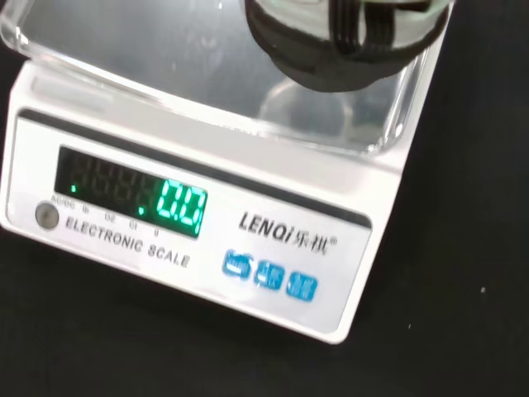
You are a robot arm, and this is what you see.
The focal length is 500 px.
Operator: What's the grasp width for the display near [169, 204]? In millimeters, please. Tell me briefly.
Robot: A grasp on the display near [169, 204] requires a jaw opening of about 22 mm.
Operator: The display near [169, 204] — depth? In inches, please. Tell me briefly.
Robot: The display near [169, 204] has a depth from the camera of 9.3 in.
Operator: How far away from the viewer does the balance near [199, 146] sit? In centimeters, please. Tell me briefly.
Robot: The camera sees the balance near [199, 146] at a depth of 22.7 cm.
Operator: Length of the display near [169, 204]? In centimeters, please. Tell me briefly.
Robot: At full length, the display near [169, 204] measures close to 7.4 cm.
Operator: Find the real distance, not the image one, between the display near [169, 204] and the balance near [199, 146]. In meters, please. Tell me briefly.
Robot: Straight-line distance, the display near [169, 204] to the balance near [199, 146]: 0.032 m.
